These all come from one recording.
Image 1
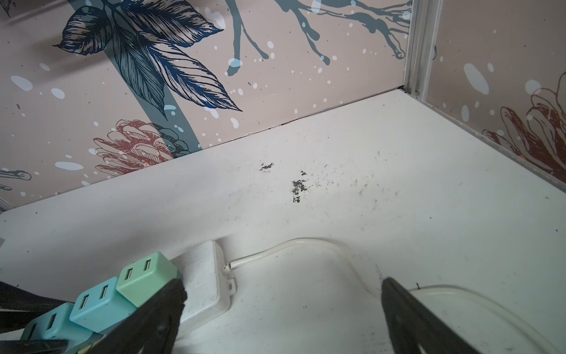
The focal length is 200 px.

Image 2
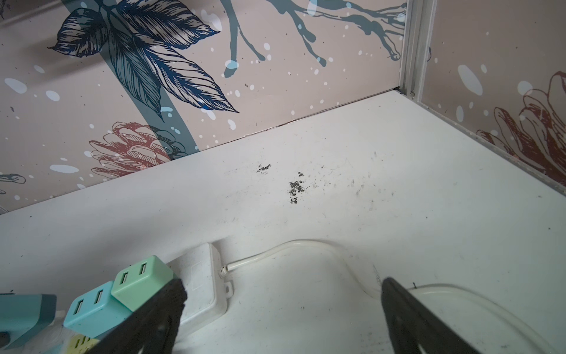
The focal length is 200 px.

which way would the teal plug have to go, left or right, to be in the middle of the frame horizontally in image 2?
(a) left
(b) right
b
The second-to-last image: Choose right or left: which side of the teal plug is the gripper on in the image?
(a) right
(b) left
a
